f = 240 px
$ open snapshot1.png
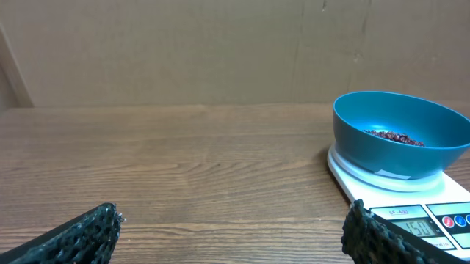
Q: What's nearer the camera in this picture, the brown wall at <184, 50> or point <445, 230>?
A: point <445, 230>
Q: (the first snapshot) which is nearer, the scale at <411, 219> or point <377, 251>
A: point <377, 251>
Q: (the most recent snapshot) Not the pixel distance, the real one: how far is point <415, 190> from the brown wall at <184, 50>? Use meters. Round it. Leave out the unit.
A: 0.51
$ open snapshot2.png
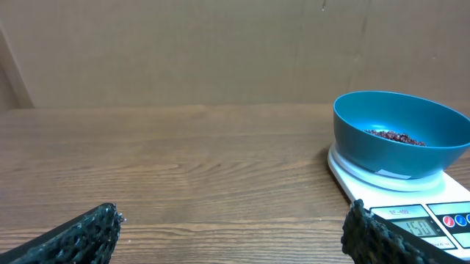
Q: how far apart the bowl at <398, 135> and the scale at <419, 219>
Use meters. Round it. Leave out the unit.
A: 0.15
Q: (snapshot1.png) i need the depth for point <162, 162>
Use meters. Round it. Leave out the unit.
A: 0.41
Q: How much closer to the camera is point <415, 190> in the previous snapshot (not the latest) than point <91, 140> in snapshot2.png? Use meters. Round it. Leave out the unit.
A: 0.17
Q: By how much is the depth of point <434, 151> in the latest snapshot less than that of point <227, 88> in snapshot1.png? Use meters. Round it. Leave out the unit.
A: 0.35
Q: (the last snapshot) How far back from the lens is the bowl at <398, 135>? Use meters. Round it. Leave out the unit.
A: 0.38
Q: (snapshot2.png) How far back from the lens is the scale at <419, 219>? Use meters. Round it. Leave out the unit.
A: 0.27
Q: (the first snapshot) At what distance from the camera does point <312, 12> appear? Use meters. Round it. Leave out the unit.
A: 0.52
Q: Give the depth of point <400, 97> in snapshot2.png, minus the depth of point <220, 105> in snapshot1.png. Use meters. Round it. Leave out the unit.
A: -0.23
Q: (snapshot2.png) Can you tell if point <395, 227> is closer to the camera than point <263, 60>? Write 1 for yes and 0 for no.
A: 1
